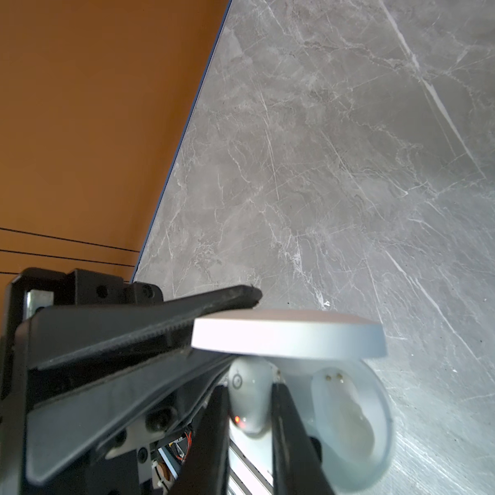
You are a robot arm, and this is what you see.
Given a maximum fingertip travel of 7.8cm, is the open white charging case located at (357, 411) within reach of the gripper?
yep
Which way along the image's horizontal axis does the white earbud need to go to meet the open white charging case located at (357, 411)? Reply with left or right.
right
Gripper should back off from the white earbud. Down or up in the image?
down
